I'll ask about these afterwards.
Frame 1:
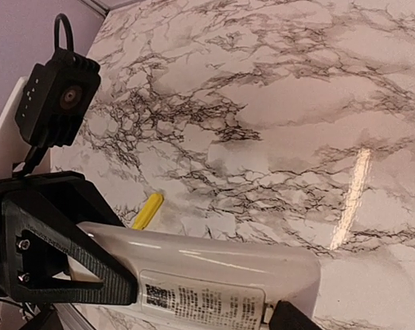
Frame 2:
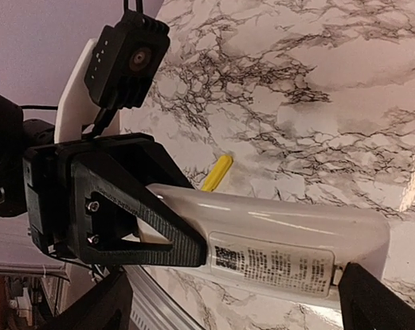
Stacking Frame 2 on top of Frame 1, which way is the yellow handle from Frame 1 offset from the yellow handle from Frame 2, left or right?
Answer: left
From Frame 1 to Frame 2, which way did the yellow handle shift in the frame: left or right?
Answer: right
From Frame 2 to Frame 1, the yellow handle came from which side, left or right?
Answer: right
